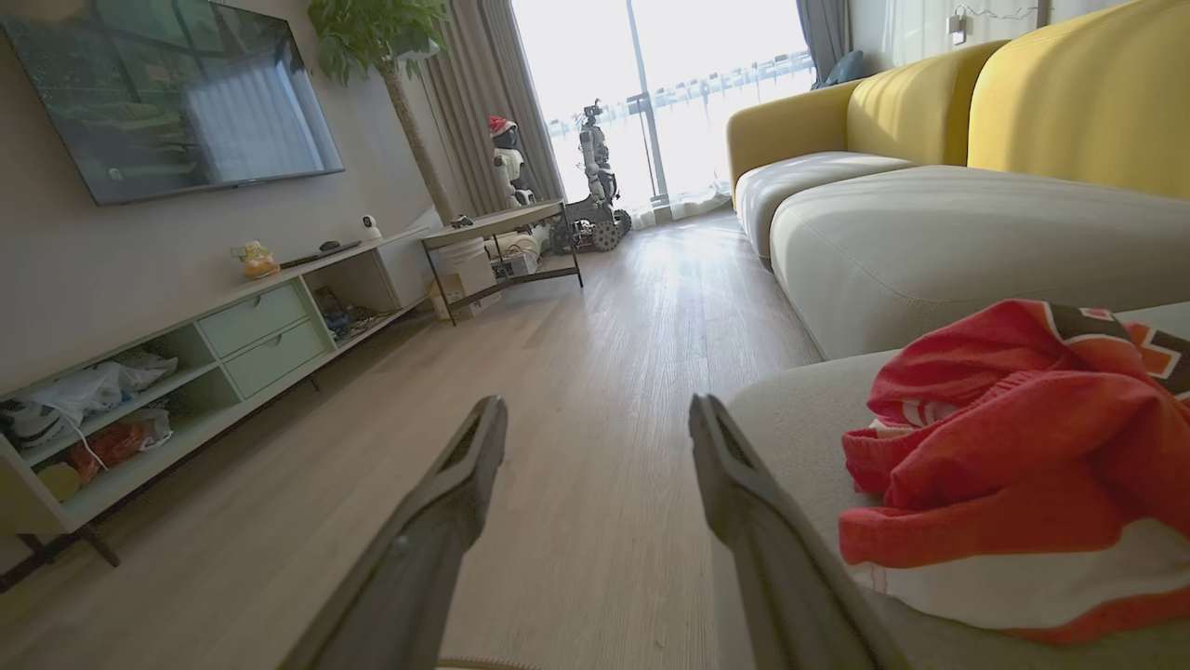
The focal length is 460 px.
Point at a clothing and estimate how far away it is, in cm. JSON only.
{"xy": [1023, 452], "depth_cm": 19.0}
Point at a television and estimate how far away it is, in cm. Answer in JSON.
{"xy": [171, 77], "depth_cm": 165.9}
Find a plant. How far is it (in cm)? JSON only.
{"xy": [374, 31], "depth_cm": 253.6}
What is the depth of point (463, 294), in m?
2.396
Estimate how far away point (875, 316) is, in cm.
70.5
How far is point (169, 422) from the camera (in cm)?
144.0
